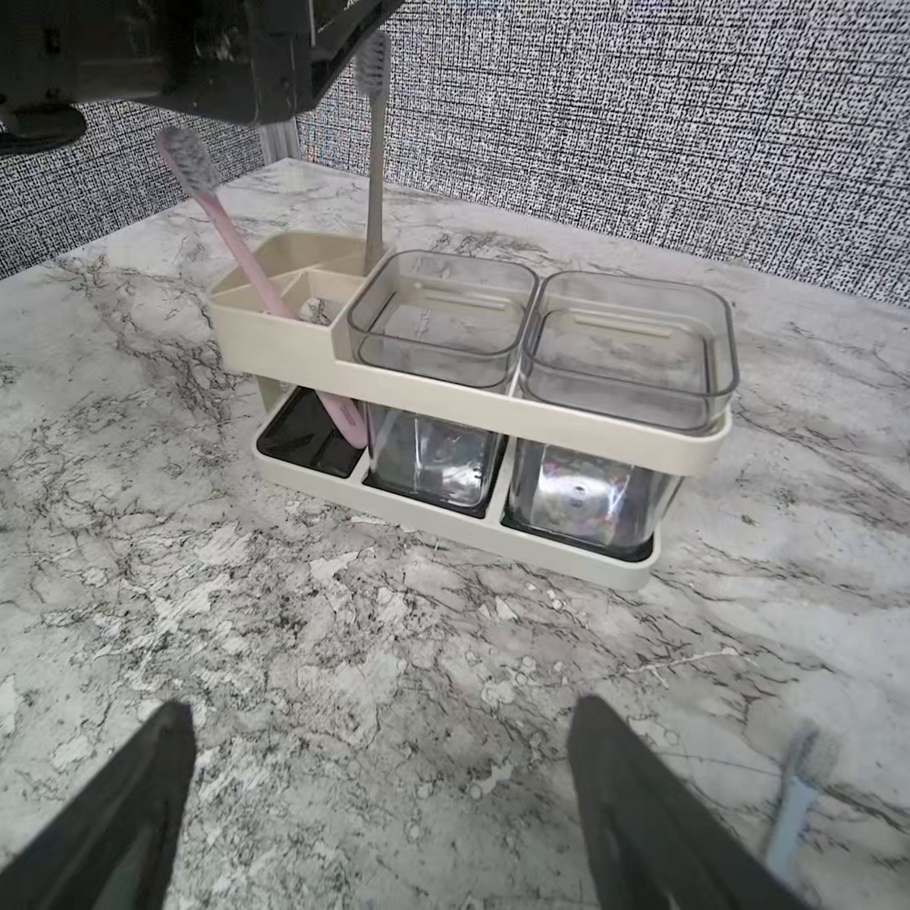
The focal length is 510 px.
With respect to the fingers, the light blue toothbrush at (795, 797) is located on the right.
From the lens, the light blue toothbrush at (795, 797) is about 187 millimetres away.
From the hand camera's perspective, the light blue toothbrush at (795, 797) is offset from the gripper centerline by 105 millimetres down.
